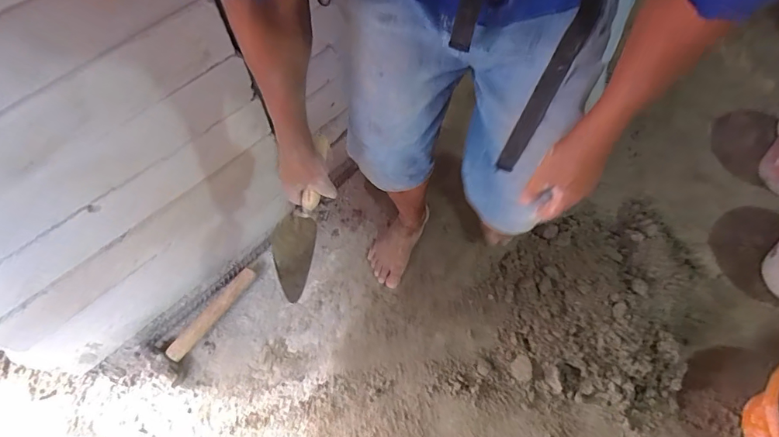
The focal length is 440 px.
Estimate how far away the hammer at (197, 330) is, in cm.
99.1
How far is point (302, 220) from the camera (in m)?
0.730
